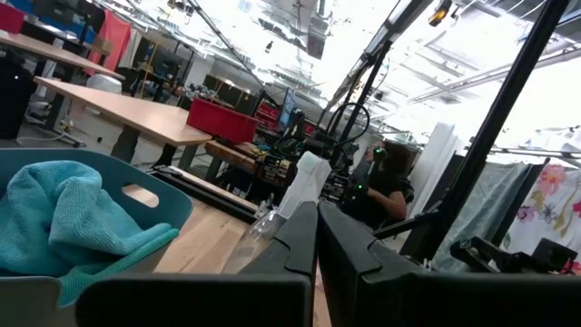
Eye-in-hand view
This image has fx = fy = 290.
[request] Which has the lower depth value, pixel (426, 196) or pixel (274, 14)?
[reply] pixel (426, 196)
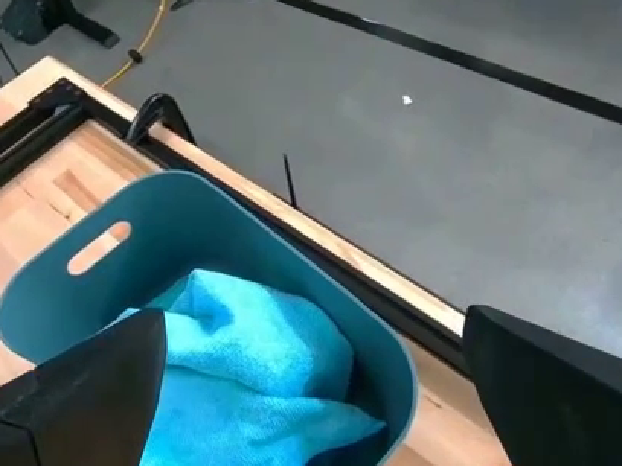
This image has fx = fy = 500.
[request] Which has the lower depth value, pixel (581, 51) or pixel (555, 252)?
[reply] pixel (555, 252)
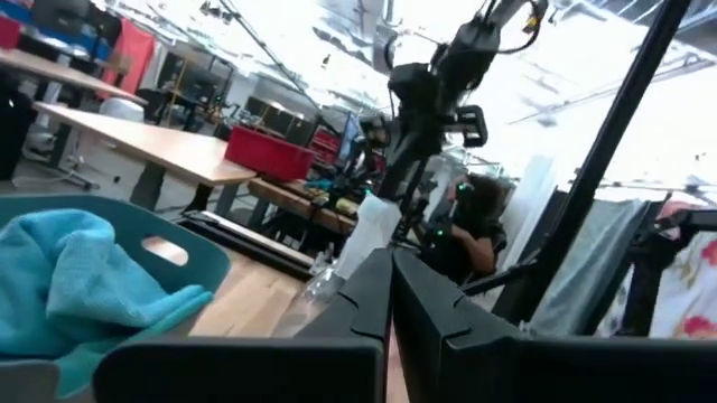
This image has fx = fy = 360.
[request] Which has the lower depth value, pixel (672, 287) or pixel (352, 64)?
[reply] pixel (672, 287)
